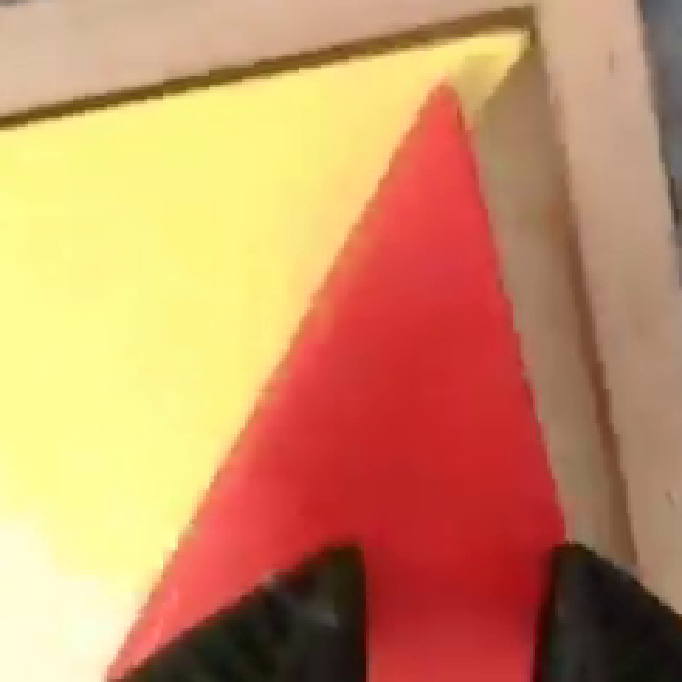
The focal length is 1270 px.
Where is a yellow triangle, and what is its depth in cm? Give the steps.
Position in the image: (49, 305)
Endpoints: (31, 123), (121, 582)
Apparent size = √((121 - 31)² + (582 - 123)²) = 468 px
Real size ≈ 4.7 cm
Depth = focal length · real size / apparent size = 1270 · 4.7 / 468 = 12.8 cm
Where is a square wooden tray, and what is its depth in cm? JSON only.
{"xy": [567, 136], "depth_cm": 11.9}
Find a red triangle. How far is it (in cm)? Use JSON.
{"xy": [393, 432], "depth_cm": 12.5}
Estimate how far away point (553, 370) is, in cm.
13.1
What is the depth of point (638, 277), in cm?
12.2
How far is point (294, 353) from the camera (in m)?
0.124
